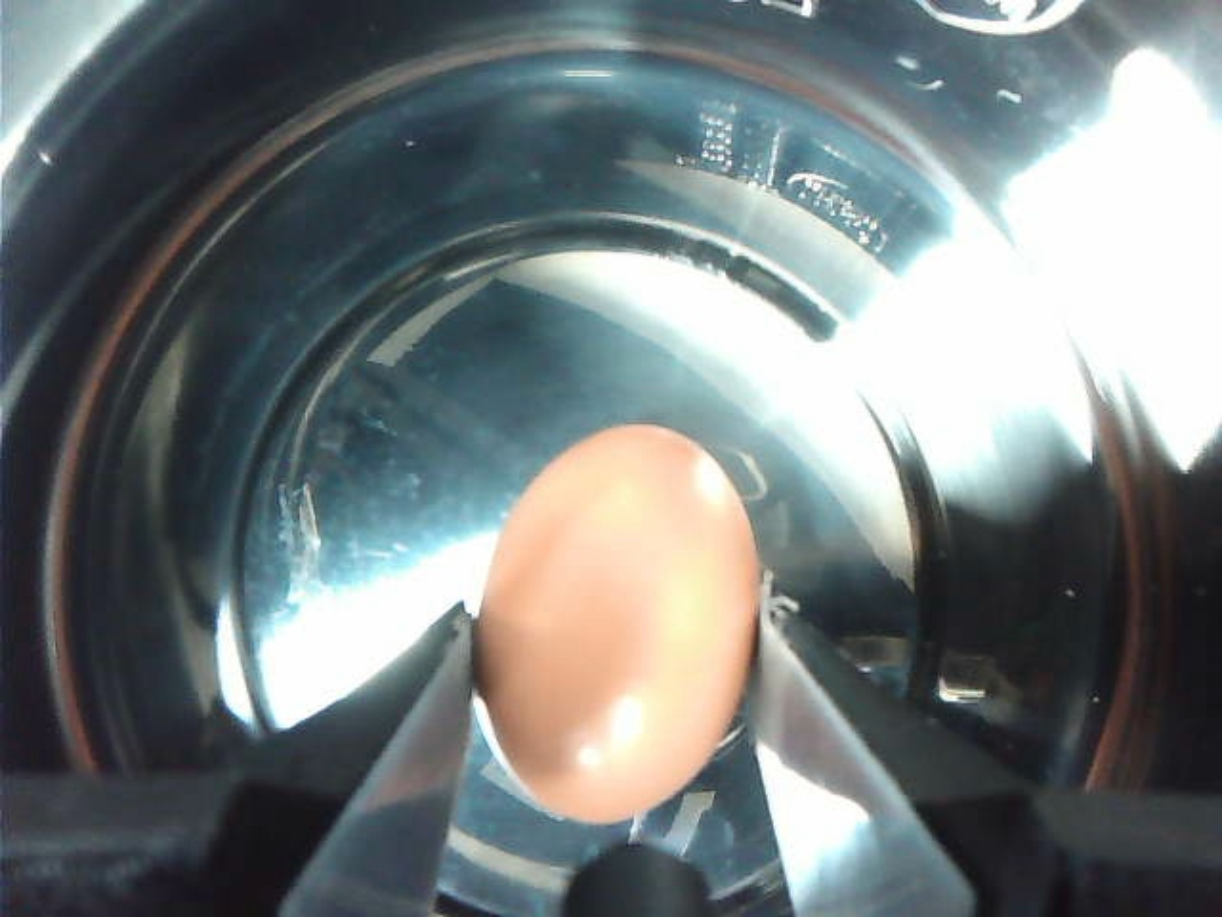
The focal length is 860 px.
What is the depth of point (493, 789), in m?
0.18
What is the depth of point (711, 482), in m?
0.13
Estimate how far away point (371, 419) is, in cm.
18.2
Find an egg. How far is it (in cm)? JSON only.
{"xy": [621, 593], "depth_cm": 11.2}
